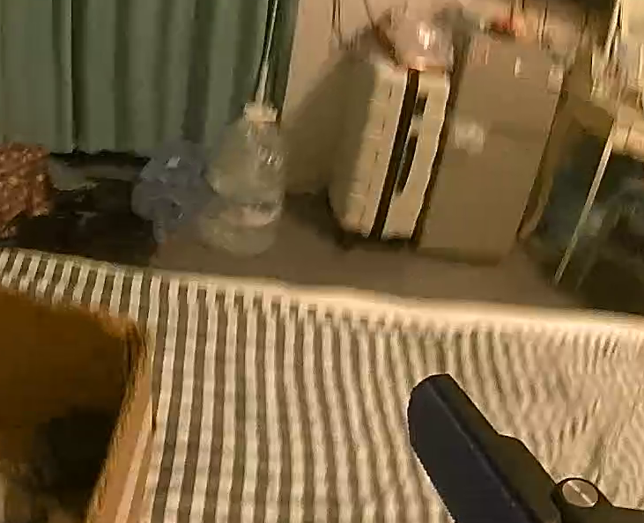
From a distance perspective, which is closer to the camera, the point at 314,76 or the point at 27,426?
the point at 27,426

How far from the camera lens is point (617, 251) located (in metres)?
1.888

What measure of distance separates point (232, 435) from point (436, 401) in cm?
33.6

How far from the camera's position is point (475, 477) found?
0.086 meters

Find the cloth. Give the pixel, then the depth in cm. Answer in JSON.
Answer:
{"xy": [324, 463], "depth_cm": 40.7}

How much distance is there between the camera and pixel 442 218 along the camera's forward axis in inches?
73.82

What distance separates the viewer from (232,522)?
34.7 centimetres

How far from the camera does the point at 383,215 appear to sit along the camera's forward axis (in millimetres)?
1841

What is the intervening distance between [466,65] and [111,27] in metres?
1.300

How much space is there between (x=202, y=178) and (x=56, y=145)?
756 mm

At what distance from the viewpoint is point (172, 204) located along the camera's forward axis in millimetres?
1621

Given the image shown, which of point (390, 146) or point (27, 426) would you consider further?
point (390, 146)

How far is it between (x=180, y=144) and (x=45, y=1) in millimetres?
745

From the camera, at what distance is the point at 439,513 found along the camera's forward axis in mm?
387

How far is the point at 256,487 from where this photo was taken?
376 mm

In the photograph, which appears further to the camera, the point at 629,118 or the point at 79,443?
the point at 629,118

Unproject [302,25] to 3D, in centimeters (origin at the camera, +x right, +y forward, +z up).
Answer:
(-4.3, 185.3, 85.5)

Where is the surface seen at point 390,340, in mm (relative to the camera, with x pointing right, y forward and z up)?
(70, 531, -77)
